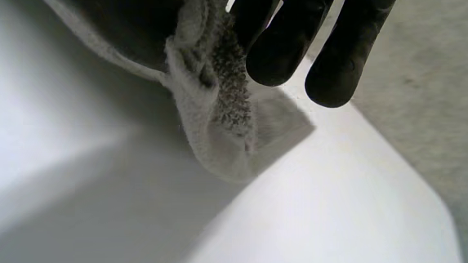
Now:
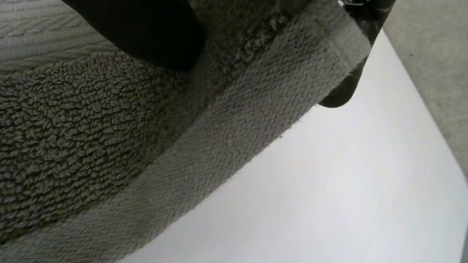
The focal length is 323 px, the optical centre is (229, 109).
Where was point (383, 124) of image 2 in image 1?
[369, 172]
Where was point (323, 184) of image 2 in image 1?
[350, 240]
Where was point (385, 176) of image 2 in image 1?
[387, 216]
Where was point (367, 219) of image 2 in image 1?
[390, 259]
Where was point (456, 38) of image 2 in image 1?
[396, 86]
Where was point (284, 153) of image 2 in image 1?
[317, 223]
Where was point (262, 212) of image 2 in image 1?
out of view
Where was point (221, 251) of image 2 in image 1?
out of view
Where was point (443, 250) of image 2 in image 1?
out of view
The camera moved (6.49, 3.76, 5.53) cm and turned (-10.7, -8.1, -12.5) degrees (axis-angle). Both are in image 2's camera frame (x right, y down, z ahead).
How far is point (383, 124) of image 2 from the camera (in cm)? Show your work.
Match in image 1: (369, 172)
Lens distortion: small
Corrected for the turn = (369, 172) rotated by (10.7, 8.1, 12.5) degrees = (410, 148)
Shift in x = 410 - 383 = 27 px
Pixels from centre = 410 - 229 = 181 px
Depth = (focal length * move right - pixels from centre * move ahead) / shift = (323 * 6.49 - 181 * 5.53) / 27 = (2096.27 - 1000.93) / 27 = 1095.34 / 27 = 40.6 cm
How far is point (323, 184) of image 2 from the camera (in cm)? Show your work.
Match in image 1: (350, 240)
Lens distortion: small
Corrected for the turn = (350, 240) rotated by (10.7, 8.1, 12.5) degrees = (370, 207)
Shift in x = 370 - 323 = 47 px
Pixels from centre = 370 - 229 = 141 px
Depth = (focal length * move right - pixels from centre * move ahead) / shift = (323 * 6.49 - 141 * 5.53) / 47 = (2096.27 - 779.73) / 47 = 1316.54 / 47 = 28.0 cm
